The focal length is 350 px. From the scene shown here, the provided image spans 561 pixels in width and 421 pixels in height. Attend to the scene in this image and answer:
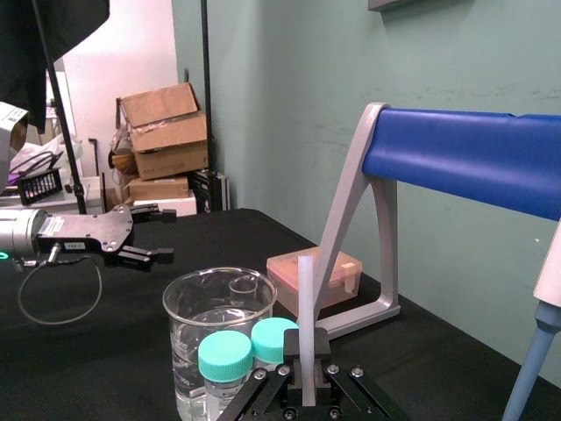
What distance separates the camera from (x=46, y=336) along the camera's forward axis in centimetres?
41.3

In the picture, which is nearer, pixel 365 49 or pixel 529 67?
pixel 529 67

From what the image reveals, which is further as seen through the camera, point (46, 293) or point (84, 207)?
point (84, 207)

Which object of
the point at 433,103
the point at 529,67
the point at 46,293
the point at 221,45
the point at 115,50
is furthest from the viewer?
the point at 115,50

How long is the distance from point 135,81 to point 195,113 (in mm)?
935

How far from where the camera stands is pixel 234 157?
1.765 metres

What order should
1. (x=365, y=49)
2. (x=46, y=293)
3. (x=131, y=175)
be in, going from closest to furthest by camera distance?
1. (x=46, y=293)
2. (x=365, y=49)
3. (x=131, y=175)

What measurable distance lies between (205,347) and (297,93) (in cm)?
108.0

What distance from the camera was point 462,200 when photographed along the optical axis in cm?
69.7

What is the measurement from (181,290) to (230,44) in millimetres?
1565

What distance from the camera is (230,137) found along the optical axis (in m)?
1.771

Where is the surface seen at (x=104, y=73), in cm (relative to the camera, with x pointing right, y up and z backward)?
(-122.0, 97.3, -232.9)

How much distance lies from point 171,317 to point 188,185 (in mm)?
1781

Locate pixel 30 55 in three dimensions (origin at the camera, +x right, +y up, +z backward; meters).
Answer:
(-0.771, 0.488, -1.039)

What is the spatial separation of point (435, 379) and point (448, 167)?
0.226m

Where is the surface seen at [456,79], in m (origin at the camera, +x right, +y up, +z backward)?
(0.339, 0.269, -0.674)

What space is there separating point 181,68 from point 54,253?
7.812 ft

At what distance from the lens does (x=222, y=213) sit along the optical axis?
0.880 metres

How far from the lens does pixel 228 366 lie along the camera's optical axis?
0.205m

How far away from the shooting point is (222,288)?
335 mm

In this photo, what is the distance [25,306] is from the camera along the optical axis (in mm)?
470

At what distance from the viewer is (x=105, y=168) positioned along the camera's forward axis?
98.70 inches

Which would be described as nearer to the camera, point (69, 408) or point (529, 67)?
point (69, 408)
